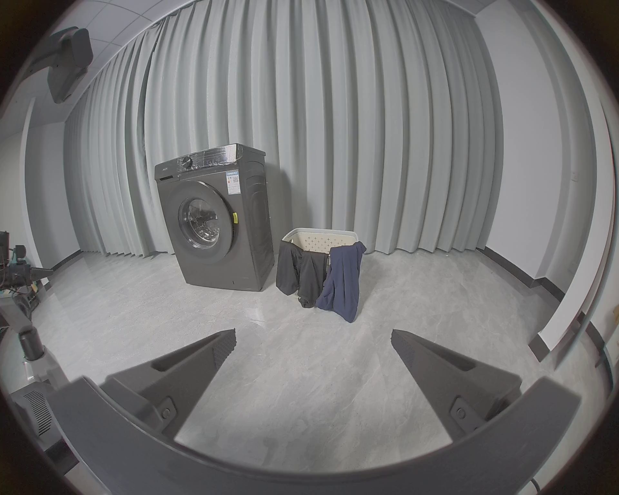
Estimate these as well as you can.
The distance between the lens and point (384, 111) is 982 mm.
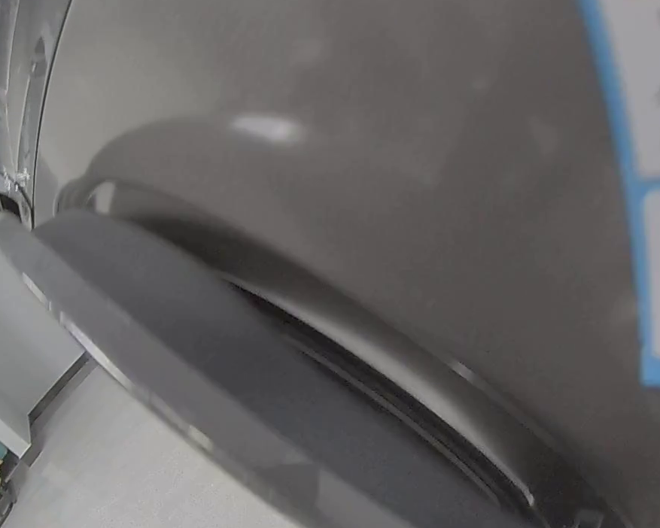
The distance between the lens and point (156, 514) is 1062 mm.
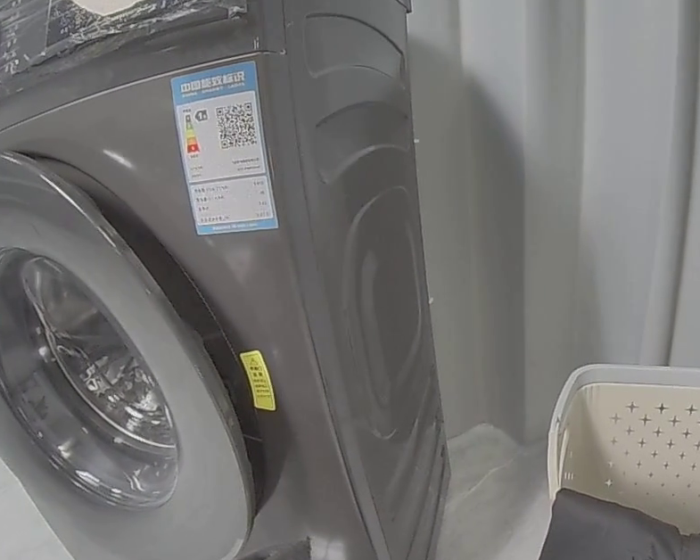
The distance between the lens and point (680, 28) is 549 mm.
